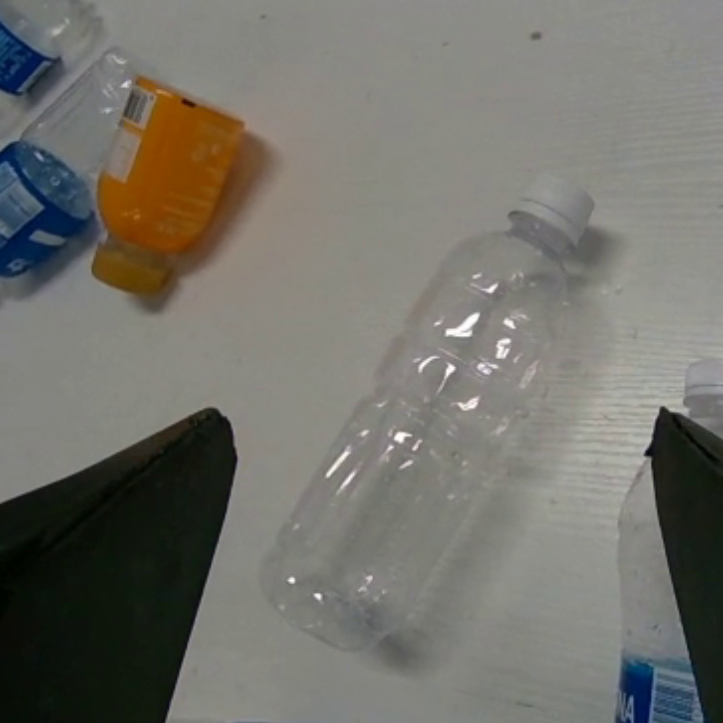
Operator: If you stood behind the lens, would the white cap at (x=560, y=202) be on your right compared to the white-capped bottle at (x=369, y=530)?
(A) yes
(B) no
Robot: (A)
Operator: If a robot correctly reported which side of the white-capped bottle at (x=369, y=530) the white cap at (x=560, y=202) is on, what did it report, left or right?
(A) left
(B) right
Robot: (B)
